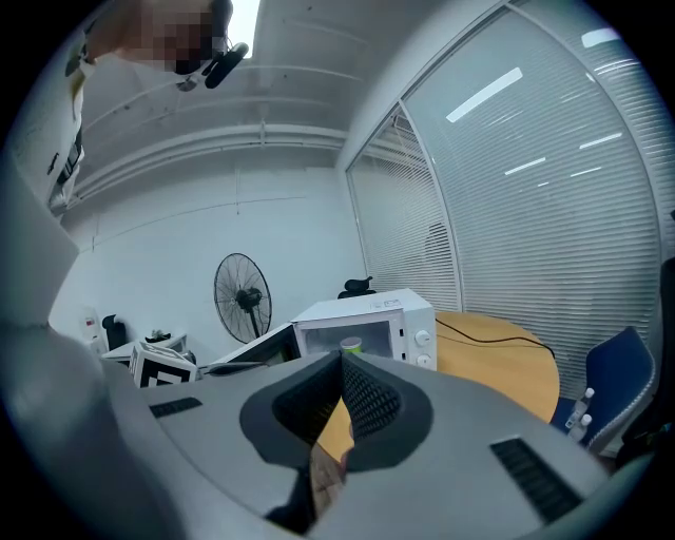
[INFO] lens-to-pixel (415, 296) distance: 0.52 m
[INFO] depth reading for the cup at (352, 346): 0.51 m
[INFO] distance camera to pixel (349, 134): 1.66 m
